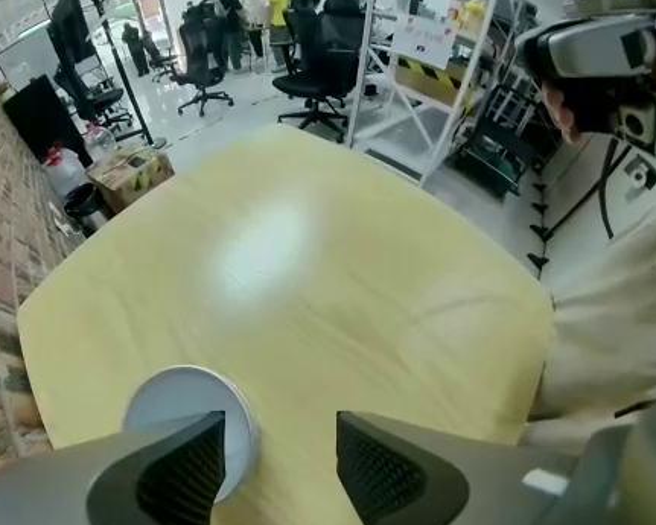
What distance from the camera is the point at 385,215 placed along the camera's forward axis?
0.332m

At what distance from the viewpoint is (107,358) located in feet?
0.517

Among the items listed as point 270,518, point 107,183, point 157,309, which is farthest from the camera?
point 107,183

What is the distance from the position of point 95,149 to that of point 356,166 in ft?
7.206

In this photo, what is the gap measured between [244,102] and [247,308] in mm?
2988

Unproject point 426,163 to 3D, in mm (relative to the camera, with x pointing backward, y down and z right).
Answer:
(-1603, -702, 705)

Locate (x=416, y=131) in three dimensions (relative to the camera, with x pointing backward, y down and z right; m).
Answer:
(-1.928, -1.137, 0.787)

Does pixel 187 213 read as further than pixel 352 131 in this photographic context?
No

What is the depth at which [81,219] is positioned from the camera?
925 millimetres

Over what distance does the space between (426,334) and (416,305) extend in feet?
0.112

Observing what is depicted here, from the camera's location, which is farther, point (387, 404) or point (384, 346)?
point (384, 346)

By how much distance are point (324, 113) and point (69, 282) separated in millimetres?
2200

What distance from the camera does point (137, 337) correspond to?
179 mm

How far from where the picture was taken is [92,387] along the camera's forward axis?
0.445 ft

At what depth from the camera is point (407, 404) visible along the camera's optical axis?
0.633 ft

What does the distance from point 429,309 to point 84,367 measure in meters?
0.399

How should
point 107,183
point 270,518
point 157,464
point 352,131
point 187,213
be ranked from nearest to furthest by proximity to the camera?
point 157,464, point 270,518, point 187,213, point 107,183, point 352,131

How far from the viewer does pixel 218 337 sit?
0.198m

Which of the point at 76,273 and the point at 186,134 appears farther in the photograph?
the point at 186,134

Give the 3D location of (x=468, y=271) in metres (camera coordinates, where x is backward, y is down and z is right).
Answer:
(-0.300, 0.007, 0.189)

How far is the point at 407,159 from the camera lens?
1.601m

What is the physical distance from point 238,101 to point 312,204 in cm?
293.3

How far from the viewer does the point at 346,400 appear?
186 mm
